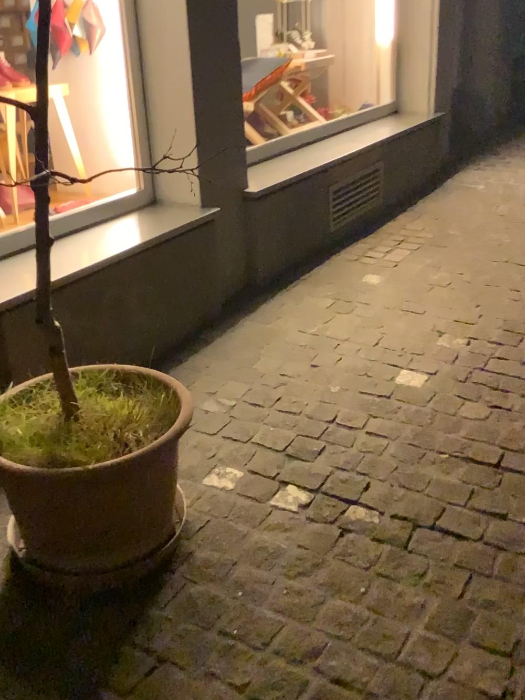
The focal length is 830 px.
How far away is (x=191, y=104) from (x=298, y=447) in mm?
1380

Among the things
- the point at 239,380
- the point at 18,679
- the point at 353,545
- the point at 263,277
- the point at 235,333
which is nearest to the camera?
the point at 18,679

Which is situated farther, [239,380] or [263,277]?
[263,277]

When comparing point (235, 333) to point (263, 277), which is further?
point (263, 277)

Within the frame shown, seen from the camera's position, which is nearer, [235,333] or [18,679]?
[18,679]

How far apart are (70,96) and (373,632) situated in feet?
7.87

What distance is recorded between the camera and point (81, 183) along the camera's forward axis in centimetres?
340

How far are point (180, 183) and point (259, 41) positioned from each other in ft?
5.52

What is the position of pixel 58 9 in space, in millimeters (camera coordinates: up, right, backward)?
(1284, -771, -3069)

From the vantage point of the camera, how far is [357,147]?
14.1 feet

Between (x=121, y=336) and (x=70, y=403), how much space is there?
2.82 feet

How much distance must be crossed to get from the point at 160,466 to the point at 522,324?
177 centimetres

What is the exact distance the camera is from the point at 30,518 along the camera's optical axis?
71.7 inches

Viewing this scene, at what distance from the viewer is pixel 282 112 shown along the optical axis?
4407 mm

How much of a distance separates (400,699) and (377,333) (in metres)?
1.64

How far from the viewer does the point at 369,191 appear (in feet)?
14.3

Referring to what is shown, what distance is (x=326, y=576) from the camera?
6.32ft

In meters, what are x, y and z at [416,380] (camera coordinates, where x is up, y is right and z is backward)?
(-0.10, 0.50, -2.75)

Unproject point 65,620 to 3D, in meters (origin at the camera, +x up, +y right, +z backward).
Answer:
(-0.58, -0.42, -1.82)

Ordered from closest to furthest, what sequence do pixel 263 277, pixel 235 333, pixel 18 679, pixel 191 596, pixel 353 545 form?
pixel 18 679 → pixel 191 596 → pixel 353 545 → pixel 235 333 → pixel 263 277

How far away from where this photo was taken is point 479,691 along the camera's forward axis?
164 centimetres

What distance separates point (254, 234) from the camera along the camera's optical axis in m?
3.47

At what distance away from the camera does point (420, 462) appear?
2.34 metres
